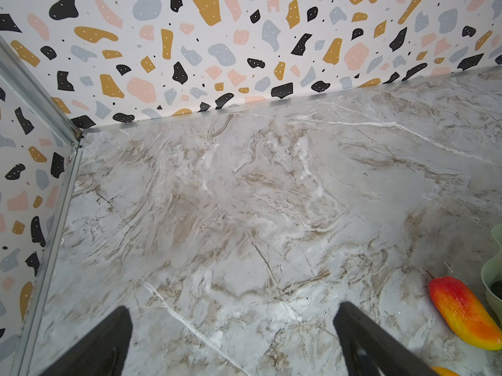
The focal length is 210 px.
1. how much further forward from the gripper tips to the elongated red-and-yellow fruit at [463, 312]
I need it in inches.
I'd say 4.3 inches.
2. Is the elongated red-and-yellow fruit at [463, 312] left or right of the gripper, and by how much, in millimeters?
That's 289 millimeters to the right.
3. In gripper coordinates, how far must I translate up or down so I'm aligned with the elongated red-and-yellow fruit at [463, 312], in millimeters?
The gripper should go 149 millimeters down.
